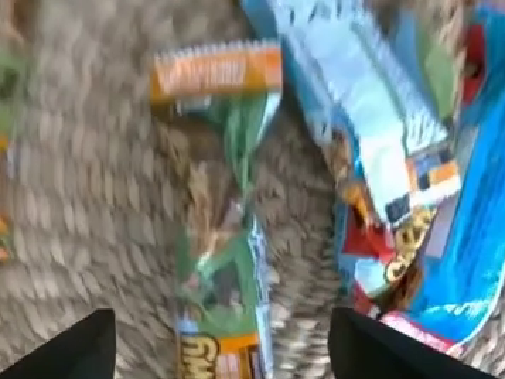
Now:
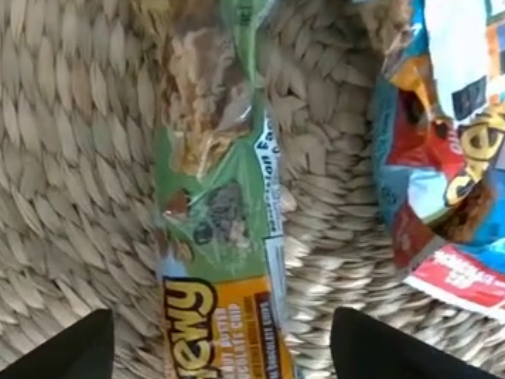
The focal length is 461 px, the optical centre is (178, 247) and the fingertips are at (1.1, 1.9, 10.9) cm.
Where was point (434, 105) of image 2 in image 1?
[372, 213]
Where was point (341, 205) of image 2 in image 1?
[314, 280]
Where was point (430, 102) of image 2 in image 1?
[369, 211]
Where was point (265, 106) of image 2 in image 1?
[255, 211]
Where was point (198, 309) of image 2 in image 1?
[206, 356]
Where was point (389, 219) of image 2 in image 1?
[348, 292]
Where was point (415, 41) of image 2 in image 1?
[355, 171]
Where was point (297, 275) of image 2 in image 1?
[281, 333]
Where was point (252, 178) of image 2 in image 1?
[246, 261]
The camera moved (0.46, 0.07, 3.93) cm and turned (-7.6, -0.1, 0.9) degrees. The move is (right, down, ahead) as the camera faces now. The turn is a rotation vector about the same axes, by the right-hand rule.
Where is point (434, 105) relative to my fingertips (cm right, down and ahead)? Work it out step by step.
Same point in image 1: (372, 213)
Lens distortion: small
With the camera's turn undone = (372, 213) rotated by (7.6, 0.1, -0.9) degrees = (376, 147)
Shift in x = 376 - 434 = -58 px
Pixels from centre = 376 - 178 = 198 px
Depth = (focal length * move right - pixels from centre * move ahead) / shift = (461 * 0.46 - 198 * 3.93) / (-58) = (212.06 - 778.14) / (-58) = -566.08 / (-58) = 9.8 cm
Right of the camera = (x - centre x) * depth / focal length = (434 - 178) * 9.8 / 461 = 5.4 cm
Down from the camera = (y - centre y) * depth / focal length = (105 - 247) * 9.8 / 461 = -3.0 cm
Offset = (right, down, depth) - fingertips = (5.4, -3.0, 9.8) - (1.1, 1.9, 10.9) = (4.3, -4.9, -1.1) cm
Between the fingers? no
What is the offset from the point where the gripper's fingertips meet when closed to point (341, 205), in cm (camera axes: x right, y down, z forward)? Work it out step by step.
Same point in image 1: (314, 280)
Lens distortion: small
With the camera's turn undone = (314, 280) rotated by (7.6, 0.1, -0.9) degrees = (315, 217)
Shift in x = 315 - 341 = -26 px
Pixels from centre = 315 - 178 = 137 px
Depth = (focal length * move right - pixels from centre * move ahead) / shift = (461 * 0.46 - 137 * 3.93) / (-26) = (212.06 - 538.41) / (-26) = -326.35 / (-26) = 12.6 cm
Right of the camera = (x - centre x) * depth / focal length = (341 - 178) * 12.6 / 461 = 4.5 cm
Down from the camera = (y - centre y) * depth / focal length = (205 - 247) * 12.6 / 461 = -1.1 cm
Offset = (right, down, depth) - fingertips = (4.5, -1.1, 12.6) - (1.1, 1.9, 10.9) = (3.4, -3.0, 1.7) cm
Between the fingers? no
